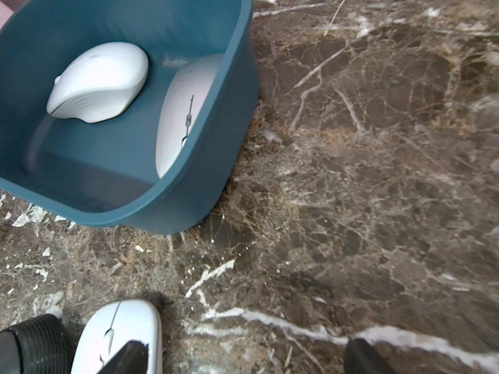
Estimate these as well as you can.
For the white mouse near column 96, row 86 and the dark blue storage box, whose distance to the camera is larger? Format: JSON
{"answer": "white mouse"}
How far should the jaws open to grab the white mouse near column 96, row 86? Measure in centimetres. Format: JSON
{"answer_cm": 6}
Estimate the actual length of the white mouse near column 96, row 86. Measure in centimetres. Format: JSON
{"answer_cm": 9}
